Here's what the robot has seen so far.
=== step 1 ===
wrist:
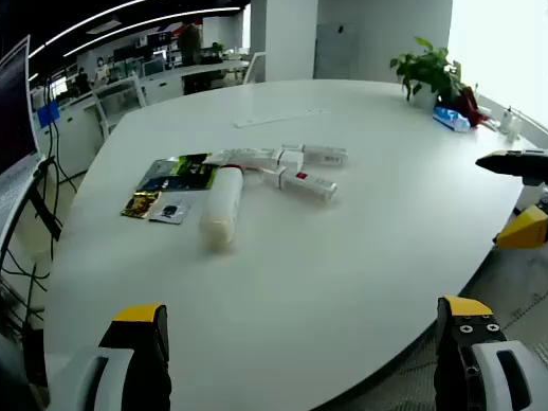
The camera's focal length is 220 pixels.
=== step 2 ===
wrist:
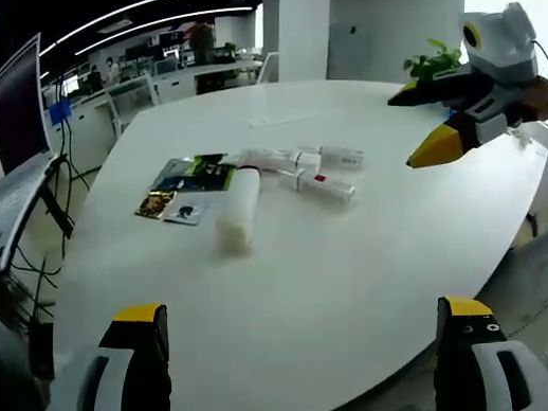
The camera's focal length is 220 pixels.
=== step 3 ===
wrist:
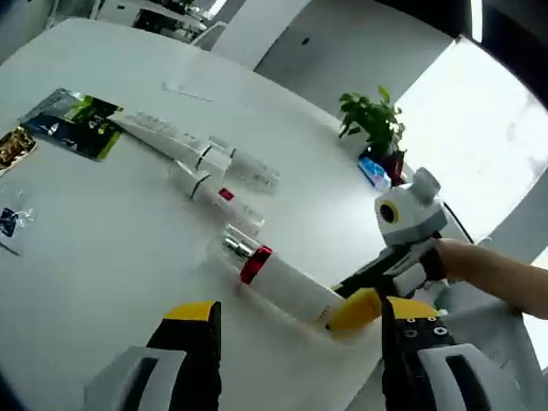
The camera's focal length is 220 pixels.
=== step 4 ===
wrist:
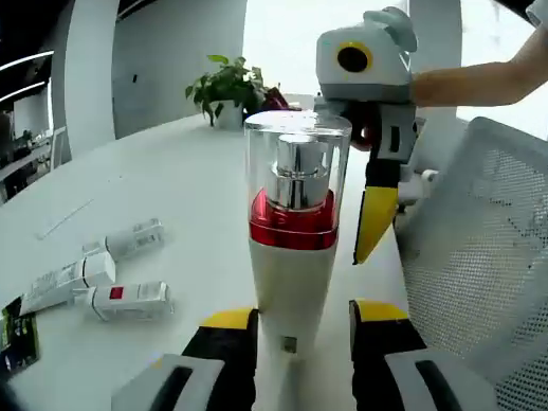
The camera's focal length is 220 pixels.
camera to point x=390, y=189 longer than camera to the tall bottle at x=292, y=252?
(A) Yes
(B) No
A
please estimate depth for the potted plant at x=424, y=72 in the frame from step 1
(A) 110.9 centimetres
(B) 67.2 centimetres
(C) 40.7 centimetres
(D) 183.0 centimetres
B
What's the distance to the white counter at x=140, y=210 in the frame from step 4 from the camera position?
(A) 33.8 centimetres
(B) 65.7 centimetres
A
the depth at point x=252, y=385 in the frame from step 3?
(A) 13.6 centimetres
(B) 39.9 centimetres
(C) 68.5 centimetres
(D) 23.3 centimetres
A
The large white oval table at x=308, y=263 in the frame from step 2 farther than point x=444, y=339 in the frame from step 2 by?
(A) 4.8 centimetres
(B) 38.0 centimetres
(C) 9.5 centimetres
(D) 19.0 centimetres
D
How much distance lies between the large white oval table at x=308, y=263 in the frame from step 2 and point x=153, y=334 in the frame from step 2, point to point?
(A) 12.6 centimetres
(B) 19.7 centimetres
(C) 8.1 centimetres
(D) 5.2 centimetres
B
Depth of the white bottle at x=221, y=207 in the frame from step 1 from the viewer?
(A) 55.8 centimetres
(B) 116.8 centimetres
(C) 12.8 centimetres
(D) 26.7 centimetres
D
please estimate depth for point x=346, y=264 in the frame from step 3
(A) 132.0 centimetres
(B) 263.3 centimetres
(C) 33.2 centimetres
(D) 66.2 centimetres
C
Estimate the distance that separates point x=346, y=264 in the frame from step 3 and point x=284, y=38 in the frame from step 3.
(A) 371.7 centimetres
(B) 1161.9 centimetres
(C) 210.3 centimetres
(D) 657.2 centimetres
A
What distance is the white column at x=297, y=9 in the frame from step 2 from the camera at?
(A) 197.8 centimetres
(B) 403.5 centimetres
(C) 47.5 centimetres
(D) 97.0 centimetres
A
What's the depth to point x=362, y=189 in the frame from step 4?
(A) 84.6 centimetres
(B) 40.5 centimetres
B
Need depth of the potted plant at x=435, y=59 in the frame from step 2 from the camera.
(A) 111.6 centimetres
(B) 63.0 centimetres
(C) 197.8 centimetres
B
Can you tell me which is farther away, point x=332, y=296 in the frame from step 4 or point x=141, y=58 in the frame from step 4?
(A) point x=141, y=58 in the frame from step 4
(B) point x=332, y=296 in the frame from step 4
A
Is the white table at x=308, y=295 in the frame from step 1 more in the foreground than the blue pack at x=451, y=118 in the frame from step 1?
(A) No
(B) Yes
B
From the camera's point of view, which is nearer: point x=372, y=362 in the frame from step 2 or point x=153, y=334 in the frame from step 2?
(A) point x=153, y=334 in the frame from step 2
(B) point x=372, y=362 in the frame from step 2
A
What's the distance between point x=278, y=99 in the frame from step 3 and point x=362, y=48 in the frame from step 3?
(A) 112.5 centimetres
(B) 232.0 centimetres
B
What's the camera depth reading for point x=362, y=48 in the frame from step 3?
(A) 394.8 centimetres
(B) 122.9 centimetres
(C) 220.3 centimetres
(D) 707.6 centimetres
C
